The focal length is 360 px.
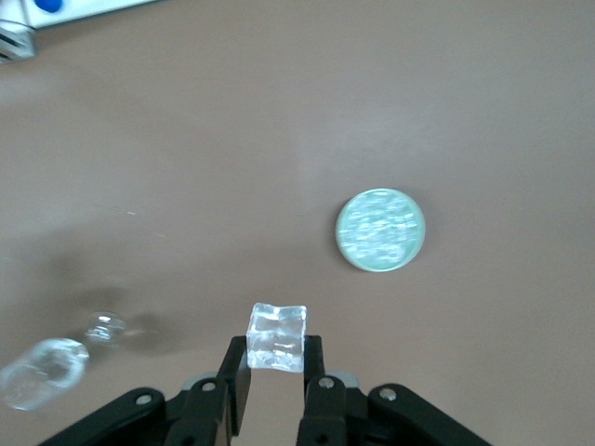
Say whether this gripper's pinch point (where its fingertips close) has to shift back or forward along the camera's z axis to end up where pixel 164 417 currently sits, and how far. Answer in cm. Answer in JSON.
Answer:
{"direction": "back", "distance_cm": 5.6}

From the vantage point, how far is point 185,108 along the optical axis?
0.627 meters

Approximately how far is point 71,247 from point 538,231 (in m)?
0.838

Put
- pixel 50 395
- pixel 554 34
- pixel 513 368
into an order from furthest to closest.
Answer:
1. pixel 513 368
2. pixel 554 34
3. pixel 50 395

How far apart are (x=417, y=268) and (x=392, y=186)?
0.151m

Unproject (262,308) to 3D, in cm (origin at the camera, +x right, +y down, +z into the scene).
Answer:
(-1.7, 3.9, 16.5)

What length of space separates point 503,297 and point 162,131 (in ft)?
2.204

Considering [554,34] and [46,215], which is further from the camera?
[46,215]

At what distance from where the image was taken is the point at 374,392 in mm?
110

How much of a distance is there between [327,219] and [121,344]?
450mm

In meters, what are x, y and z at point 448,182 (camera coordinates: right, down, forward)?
(0.257, -0.073, 0.620)

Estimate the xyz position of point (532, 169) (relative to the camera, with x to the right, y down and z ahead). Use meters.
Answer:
(0.399, -0.094, 0.612)

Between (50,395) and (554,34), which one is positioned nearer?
(50,395)

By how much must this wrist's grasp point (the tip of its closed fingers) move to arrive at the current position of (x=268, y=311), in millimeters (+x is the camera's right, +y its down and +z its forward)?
(-4, -20, 1)

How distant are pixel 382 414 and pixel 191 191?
0.589m

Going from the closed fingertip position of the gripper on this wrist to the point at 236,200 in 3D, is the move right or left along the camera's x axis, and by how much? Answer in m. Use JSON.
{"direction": "left", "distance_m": 0.101}

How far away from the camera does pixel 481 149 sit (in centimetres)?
61.3

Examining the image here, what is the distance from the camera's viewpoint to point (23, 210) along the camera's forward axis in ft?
2.145

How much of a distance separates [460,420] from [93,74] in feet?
2.986

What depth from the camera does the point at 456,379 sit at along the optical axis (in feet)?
2.132

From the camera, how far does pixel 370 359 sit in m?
0.653

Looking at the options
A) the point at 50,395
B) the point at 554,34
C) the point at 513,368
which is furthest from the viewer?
the point at 513,368

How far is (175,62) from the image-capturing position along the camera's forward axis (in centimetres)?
62.0

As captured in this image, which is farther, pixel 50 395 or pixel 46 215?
pixel 46 215

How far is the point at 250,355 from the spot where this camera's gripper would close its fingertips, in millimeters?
18

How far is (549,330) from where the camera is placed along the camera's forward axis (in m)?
0.635

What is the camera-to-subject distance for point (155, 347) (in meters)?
0.668
